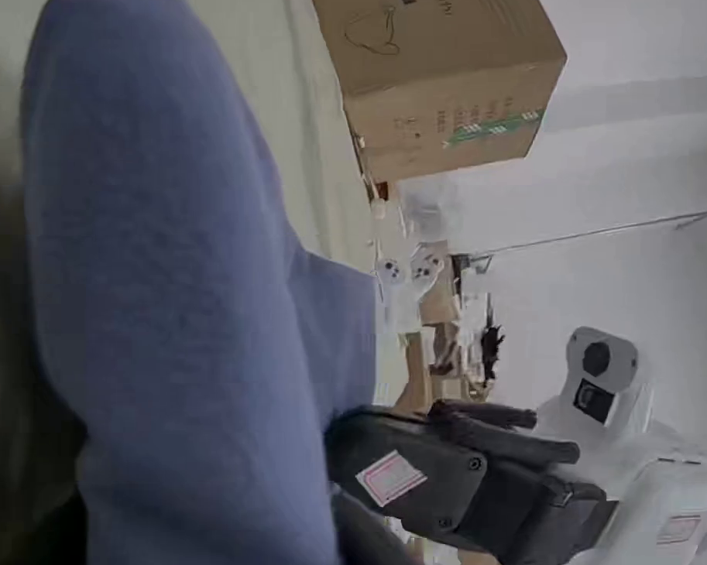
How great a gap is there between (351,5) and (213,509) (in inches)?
41.30

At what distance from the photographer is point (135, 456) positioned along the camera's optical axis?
55 mm

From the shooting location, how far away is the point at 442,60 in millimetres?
832

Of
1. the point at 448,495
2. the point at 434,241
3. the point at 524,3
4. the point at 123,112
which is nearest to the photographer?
the point at 123,112

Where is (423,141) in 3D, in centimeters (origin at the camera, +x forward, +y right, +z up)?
(110.0, 19.3, 35.3)

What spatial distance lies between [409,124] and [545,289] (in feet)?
7.600

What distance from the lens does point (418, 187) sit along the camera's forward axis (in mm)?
1560

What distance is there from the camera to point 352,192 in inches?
25.70

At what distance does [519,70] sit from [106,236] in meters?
0.964

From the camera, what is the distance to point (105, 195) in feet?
0.174

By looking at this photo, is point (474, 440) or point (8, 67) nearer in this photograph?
point (8, 67)

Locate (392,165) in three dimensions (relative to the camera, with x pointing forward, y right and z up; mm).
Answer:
(1217, 120, 322)

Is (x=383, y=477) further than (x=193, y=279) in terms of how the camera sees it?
Yes

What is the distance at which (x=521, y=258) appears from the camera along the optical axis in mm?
2951

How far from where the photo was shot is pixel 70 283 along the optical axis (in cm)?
5.3

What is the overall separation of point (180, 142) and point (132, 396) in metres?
0.037

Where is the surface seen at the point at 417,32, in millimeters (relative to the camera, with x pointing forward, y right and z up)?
(846, 167, 517)

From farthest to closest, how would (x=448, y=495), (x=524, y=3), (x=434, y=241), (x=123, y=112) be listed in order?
(x=434, y=241) → (x=524, y=3) → (x=448, y=495) → (x=123, y=112)

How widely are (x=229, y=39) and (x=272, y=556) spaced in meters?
0.257

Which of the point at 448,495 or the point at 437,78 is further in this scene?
the point at 437,78

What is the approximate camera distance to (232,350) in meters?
0.060

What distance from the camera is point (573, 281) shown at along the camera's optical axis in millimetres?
2909

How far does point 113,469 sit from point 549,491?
0.437 feet
